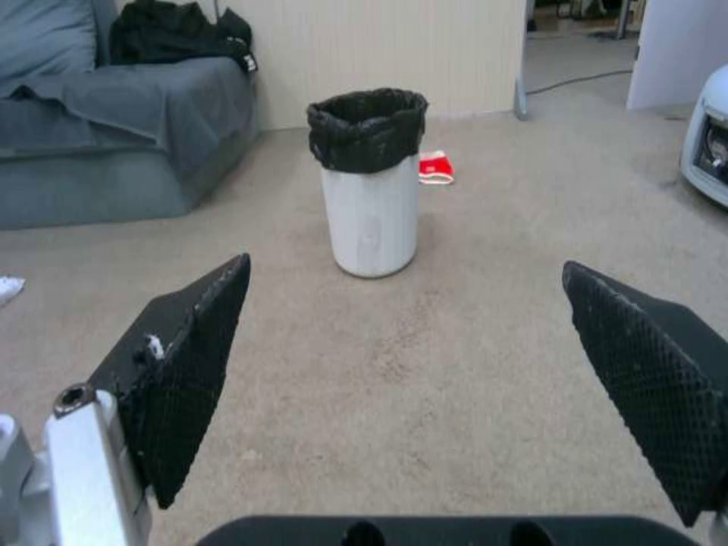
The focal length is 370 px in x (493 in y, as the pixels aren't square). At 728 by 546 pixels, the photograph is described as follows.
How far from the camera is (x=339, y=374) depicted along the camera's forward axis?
60.3 centimetres

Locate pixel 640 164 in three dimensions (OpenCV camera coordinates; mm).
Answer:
(832, -259, 1123)

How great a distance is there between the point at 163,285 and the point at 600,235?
997 mm

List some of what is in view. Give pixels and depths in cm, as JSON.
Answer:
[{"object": "trash bin", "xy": [370, 182], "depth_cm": 70.3}]

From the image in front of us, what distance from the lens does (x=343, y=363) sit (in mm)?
620

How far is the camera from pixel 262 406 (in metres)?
0.57

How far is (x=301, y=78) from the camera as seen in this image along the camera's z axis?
1.67 metres

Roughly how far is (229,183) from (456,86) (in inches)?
40.17

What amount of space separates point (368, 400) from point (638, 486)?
13.33 inches

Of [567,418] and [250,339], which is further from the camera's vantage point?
[250,339]

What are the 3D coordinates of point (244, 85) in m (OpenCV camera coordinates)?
(-0.466, -0.564, 1.450)

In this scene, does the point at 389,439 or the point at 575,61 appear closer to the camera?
the point at 389,439

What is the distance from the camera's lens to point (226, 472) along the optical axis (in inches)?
19.24

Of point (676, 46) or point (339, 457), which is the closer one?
point (339, 457)

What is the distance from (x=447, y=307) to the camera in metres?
0.70

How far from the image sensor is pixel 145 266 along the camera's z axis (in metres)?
0.92

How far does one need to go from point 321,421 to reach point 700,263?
771 mm

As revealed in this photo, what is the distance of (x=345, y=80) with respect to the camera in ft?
5.46
